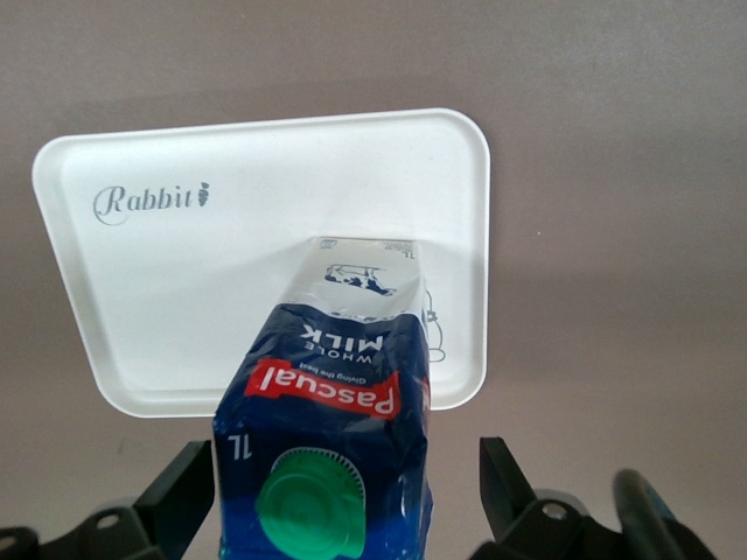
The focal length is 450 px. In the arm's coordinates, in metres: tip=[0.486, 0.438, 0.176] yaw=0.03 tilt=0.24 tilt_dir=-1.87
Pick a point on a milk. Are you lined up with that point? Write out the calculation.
Milk: pixel (333, 385)
Spot straight below the gripper: (346, 446)
Error right in the image ≈ -0.003 m
Error up in the image ≈ 0.031 m
Image right, in the arm's axes = (cos(yaw), sin(yaw)) = (cos(0.03), sin(0.03)) = (1.000, 0.030)
Image up, in the arm's axes = (-sin(yaw), cos(yaw)) = (-0.030, 1.000)
Move = error right × image right + error up × image up = -0.003 × (1.000, 0.030) + 0.031 × (-0.030, 1.000) = (-0.004, 0.031) m
New position = tip + move = (0.486, 0.438) + (-0.004, 0.031) = (0.482, 0.469) m
Distance to move = √((-0.004)² + 0.031²) = 0.031 m
Lined up (within 0.02 m)? 0.031 ≥ 0.02, so no
